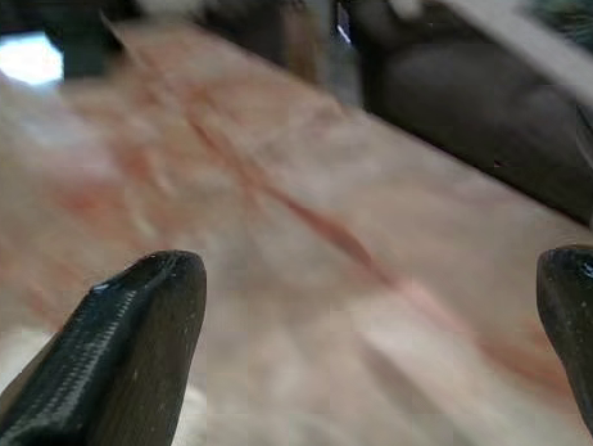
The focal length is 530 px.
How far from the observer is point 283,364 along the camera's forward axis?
244 millimetres

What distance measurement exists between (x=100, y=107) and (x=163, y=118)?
80 mm

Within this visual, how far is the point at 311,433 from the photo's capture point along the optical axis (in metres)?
0.214

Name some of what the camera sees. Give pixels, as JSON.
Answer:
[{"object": "box", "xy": [587, 23]}]

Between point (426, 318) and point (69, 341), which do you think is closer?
point (69, 341)

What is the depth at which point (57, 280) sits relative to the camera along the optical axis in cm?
30.9

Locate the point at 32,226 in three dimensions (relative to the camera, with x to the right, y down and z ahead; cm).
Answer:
(-17.6, 0.3, 35.9)

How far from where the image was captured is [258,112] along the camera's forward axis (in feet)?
1.656

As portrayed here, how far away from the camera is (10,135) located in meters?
0.489

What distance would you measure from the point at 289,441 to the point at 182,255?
142mm

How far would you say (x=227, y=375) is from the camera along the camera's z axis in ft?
0.793

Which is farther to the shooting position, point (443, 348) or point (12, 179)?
point (12, 179)

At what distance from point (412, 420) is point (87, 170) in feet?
1.060

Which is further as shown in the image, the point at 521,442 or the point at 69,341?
the point at 521,442

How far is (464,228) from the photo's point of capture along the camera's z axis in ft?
1.075

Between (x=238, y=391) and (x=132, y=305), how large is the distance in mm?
172

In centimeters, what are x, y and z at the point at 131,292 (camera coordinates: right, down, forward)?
(-2.4, 1.0, 7.7)

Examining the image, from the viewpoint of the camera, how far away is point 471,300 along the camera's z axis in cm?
27.0
